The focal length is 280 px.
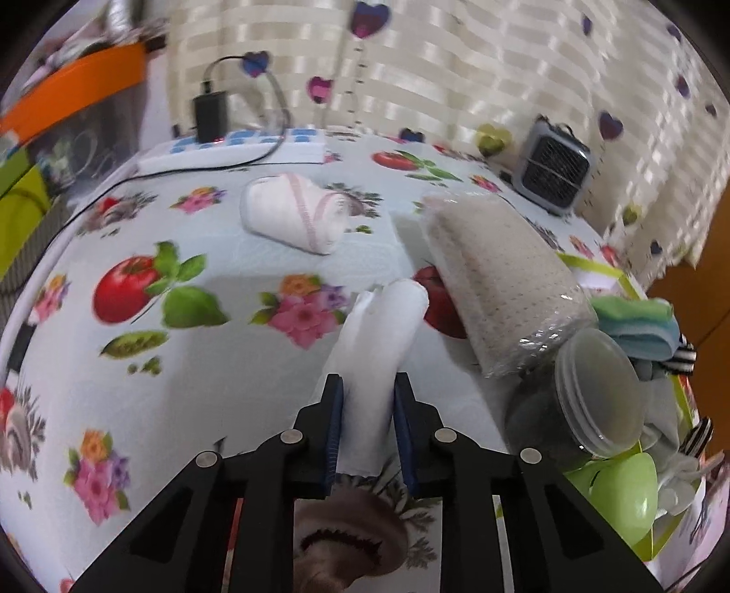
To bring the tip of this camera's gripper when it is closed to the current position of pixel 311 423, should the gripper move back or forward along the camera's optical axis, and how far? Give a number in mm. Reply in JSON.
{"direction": "back", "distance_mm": 44}

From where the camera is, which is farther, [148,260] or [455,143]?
[455,143]

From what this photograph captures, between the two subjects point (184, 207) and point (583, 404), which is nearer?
point (583, 404)

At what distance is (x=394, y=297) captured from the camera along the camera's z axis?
14.6cm

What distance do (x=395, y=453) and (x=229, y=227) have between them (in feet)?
0.669

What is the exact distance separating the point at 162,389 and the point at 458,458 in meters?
0.144

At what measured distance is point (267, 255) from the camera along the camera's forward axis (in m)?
0.191

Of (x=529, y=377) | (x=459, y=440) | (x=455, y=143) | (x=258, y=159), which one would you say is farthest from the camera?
(x=455, y=143)

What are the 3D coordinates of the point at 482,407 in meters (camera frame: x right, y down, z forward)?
(0.067, 0.056, 0.144)

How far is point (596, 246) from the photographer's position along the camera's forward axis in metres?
0.337

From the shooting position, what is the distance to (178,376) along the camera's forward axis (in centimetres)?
12.6

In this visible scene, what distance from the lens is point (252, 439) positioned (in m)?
0.115

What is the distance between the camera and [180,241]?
0.615ft

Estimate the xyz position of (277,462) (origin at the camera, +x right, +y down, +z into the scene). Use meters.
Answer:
(-0.024, 0.042, 0.066)

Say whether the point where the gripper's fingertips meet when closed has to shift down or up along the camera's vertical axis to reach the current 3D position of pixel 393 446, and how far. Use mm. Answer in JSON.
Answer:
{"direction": "down", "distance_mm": 31}

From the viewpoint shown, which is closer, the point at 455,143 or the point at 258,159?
the point at 258,159

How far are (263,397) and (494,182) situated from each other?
0.439m

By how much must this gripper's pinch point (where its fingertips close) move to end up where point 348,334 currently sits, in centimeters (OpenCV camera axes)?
(-0.8, -2.3, 0.8)

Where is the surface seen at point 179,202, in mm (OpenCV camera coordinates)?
(-185, -107, 222)

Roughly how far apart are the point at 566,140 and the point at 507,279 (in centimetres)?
35.0

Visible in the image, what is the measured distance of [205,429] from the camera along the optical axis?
0.113 m

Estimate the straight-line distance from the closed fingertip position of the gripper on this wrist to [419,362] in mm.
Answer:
41

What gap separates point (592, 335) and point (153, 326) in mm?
249

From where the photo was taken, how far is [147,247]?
0.179 meters

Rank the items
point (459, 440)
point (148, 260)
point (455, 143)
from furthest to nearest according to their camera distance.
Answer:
point (455, 143)
point (148, 260)
point (459, 440)

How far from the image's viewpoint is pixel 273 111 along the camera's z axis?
346mm

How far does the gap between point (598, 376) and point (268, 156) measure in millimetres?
363
